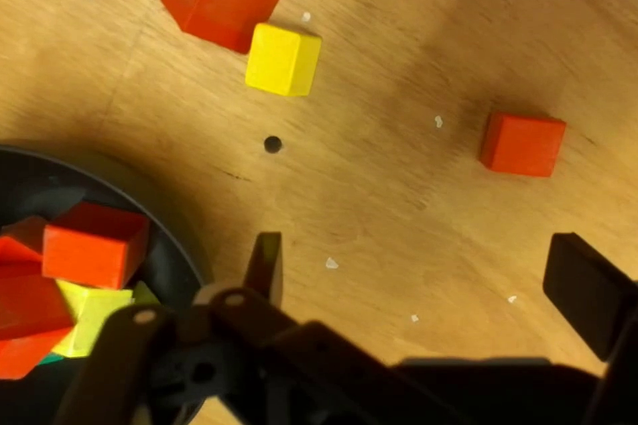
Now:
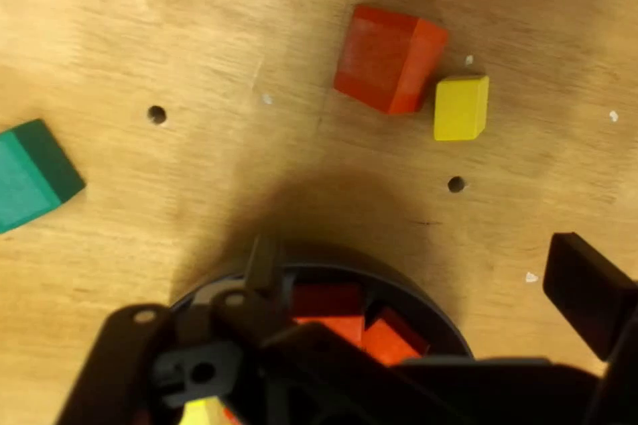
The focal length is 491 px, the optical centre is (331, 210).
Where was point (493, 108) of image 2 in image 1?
[321, 75]
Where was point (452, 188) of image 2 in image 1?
[268, 148]
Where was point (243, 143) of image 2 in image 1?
[53, 30]
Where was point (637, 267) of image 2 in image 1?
[436, 283]
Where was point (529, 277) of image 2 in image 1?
[329, 262]
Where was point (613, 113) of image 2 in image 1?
[438, 118]
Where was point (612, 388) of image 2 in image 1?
on the gripper
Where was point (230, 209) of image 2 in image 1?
[27, 99]
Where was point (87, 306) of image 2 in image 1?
out of view
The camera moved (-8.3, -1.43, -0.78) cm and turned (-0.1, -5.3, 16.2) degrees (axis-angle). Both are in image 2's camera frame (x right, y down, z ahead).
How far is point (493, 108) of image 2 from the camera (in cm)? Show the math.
In image 1: (321, 75)
Lens distortion: small
Corrected for the turn = (321, 75) rotated by (0.1, 5.3, -16.2) degrees = (328, 76)
Shift in x = 328 - 493 = -165 px
Pixels from centre = 328 - 331 = -3 px
Depth = (focal length × move right - pixels from centre × move ahead) / shift = (491 × (-8.3) - (-3) × (-0.78)) / (-165) = (-4075.3 - 2.34) / (-165) = -4077.64 / (-165) = 24.7 cm
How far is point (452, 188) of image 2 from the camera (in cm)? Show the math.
In image 1: (268, 148)
Lens distortion: small
Corrected for the turn = (268, 148) rotated by (0.1, 5.3, -16.2) degrees = (298, 161)
Shift in x = 298 - 452 = -154 px
Pixels from centre = 298 - 331 = -33 px
Depth = (focal length × move right - pixels from centre × move ahead) / shift = (491 × (-8.3) - (-33) × (-0.78)) / (-154) = (-4075.3 - 25.74) / (-154) = -4101.04 / (-154) = 26.6 cm
